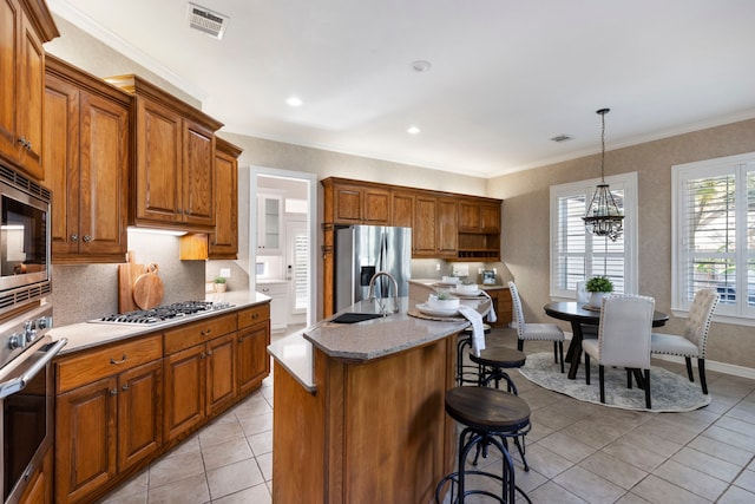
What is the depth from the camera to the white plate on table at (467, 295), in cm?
281.1
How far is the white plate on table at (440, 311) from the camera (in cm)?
194.0
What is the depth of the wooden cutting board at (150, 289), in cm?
268.2
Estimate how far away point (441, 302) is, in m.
1.960
